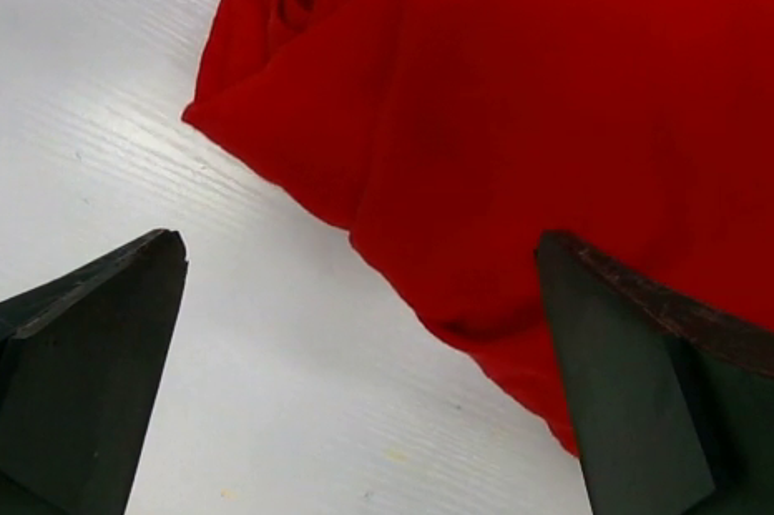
Prompt: How far should you strafe to line up with the red cloth seen at <721, 47>? No need to be exact.
Response: right 0.10 m

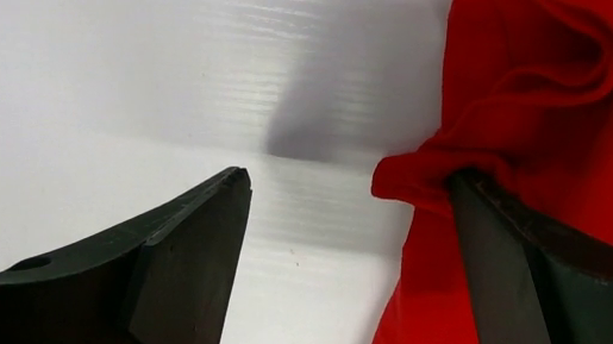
Prompt: How far should you strafe to line up with the red cloth seen at <594, 62>? No need to be exact.
Response: right 0.06 m

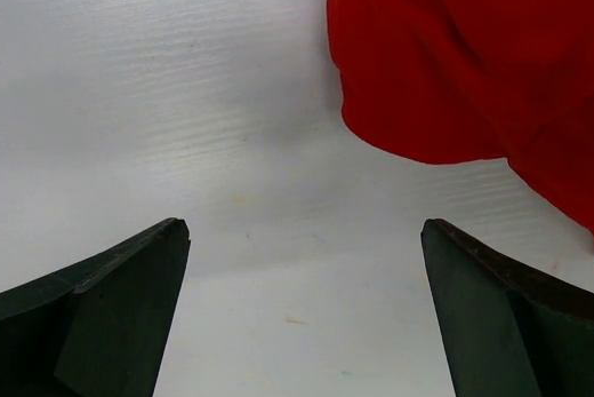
Prompt: How far should you strafe to line up with the red t-shirt seen at <510, 28>? No need to be exact.
Response: right 0.06 m

